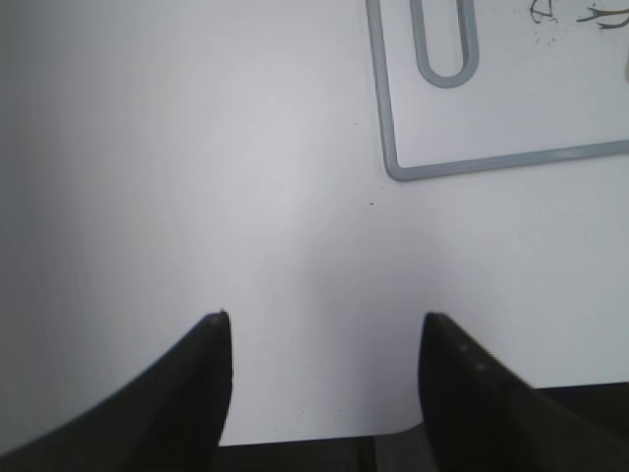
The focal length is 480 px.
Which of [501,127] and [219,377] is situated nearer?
[219,377]

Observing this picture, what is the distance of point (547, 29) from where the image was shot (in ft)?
1.022

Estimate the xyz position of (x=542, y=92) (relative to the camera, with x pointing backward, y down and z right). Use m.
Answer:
(-0.314, -0.083, 0.145)

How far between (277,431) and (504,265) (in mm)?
191

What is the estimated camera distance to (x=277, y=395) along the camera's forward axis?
33.1 cm

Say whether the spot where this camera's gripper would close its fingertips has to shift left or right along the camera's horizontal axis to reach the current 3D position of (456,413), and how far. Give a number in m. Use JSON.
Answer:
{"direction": "right", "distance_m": 0.025}

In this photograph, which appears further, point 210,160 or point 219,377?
point 210,160

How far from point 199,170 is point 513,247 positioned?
0.218 m

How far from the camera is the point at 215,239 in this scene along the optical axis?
0.328 m

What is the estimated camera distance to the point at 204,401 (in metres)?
0.096

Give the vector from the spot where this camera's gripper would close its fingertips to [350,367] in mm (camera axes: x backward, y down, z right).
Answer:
(-210, 67, 21)

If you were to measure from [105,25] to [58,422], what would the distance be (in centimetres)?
27.1

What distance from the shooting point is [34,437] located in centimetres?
33.6

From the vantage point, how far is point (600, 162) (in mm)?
322

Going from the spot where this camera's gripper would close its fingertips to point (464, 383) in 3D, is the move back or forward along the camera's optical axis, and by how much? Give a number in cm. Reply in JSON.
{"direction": "back", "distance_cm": 3.1}

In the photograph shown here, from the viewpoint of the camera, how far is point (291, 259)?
328mm

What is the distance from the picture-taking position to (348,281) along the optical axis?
0.328m

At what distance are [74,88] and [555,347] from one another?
1.199 ft

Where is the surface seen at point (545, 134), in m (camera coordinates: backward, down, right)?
(-0.315, -0.057, 0.148)

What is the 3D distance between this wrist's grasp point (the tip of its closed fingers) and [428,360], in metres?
0.025

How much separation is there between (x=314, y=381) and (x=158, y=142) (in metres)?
0.193

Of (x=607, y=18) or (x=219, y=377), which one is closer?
(x=219, y=377)

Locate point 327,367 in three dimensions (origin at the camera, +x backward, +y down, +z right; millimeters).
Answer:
(-330, 99, 7)

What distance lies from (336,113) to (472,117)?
88 millimetres

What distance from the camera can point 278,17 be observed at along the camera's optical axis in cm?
32.0
